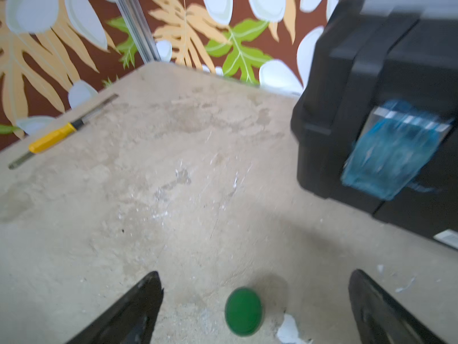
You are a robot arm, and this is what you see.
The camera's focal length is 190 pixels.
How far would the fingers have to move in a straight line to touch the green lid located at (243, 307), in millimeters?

87 millimeters

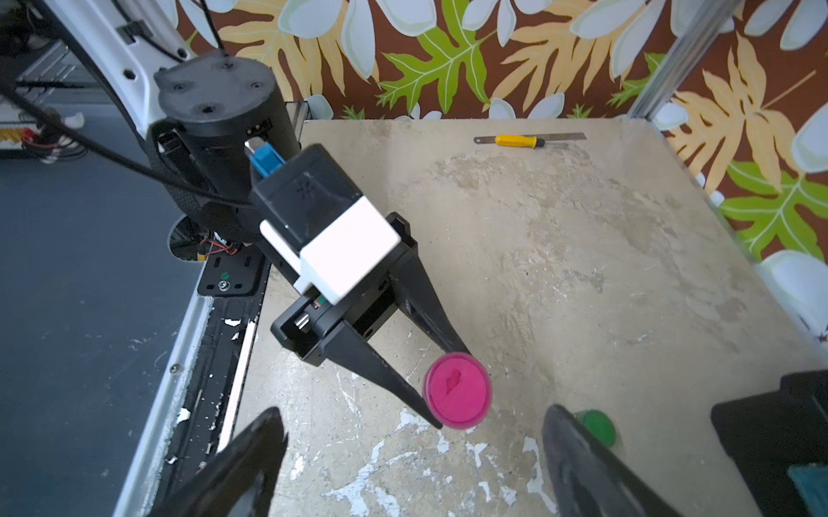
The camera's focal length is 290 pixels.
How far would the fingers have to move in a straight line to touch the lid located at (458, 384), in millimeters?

53 millimeters

